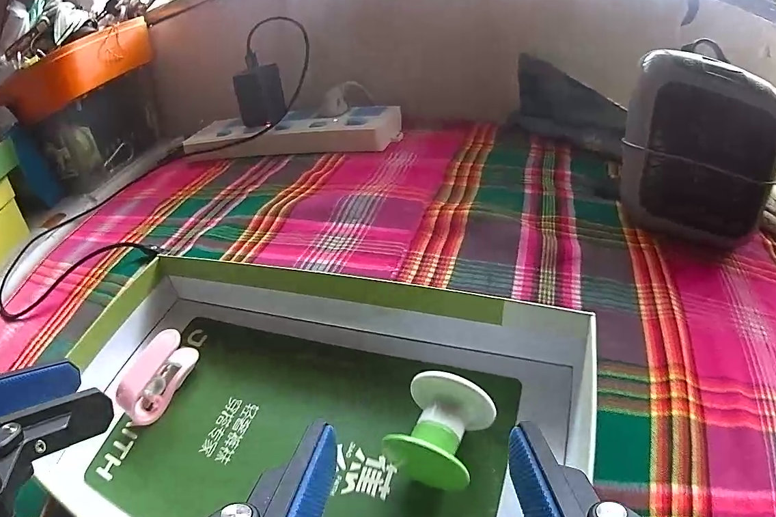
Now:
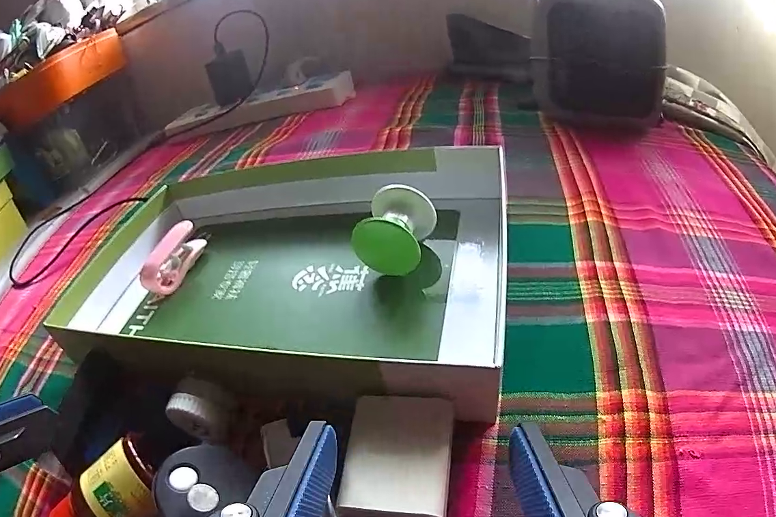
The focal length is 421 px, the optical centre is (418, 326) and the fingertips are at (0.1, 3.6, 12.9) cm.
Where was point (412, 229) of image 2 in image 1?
[461, 436]
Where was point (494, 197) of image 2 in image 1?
[567, 366]
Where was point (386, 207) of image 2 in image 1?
[429, 399]
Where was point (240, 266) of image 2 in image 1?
[237, 409]
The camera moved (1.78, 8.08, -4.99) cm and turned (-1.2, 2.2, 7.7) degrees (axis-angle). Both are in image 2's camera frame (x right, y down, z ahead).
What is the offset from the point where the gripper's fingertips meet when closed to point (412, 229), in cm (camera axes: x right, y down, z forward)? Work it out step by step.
Match in image 1: (461, 436)
Lens distortion: small
Corrected for the turn = (461, 436) rotated by (1.2, -2.2, -7.7) degrees = (458, 421)
Shift in y = 421 - 229 = 192 px
Pixels from centre = 421 - 326 = 95 px
Depth = (focal length × move down - pixels from centre × move ahead) / shift = (421 × 8.08 - 95 × (-4.99)) / 192 = (3401.68 - (-474.05)) / 192 = 3875.73 / 192 = 20.2 cm
Right of the camera = (x - centre x) × depth / focal length = (412 - 418) × 20.2 / 421 = -0.3 cm
Down from the camera = (y - centre y) × depth / focal length = (229 - 326) × 20.2 / 421 = -4.7 cm
From the fingertips = (right, down, depth) - fingertips = (-0.3, -4.7, 20.2) - (0.1, 3.6, 12.9) = (-0.4, -8.3, 7.3) cm
Is that point where the fingertips would close? no
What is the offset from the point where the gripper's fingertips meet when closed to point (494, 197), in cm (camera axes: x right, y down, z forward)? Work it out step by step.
Match in image 1: (567, 366)
Lens distortion: small
Corrected for the turn = (567, 366) rotated by (1.2, -2.2, -7.7) degrees = (552, 338)
Shift in y = 338 - 197 = 141 px
Pixels from centre = 338 - 326 = 12 px
Depth = (focal length × move down - pixels from centre × move ahead) / shift = (421 × 8.08 - 12 × (-4.99)) / 141 = (3401.68 - (-59.88)) / 141 = 3461.56 / 141 = 24.6 cm
Right of the camera ≈ 4.6 cm
Down from the camera ≈ -7.8 cm
From the fingertips = (right, down, depth) - fingertips = (4.6, -7.8, 24.6) - (0.1, 3.6, 12.9) = (4.5, -11.4, 11.7) cm
Is that point where the fingertips would close? no
